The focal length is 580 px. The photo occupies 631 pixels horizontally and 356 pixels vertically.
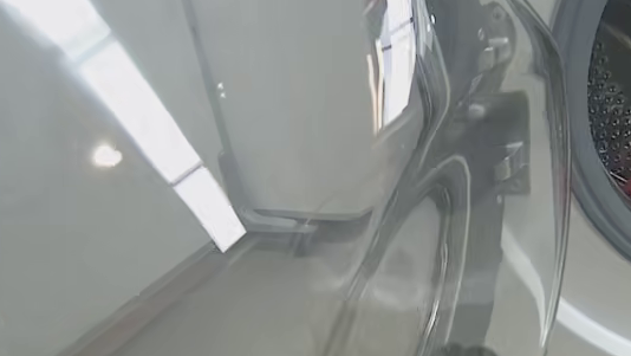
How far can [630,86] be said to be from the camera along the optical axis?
24.22 inches

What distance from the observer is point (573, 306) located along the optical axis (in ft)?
1.385

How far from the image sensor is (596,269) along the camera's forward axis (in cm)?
40.7

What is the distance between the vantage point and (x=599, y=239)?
1.309 ft

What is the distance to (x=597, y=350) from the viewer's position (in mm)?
407
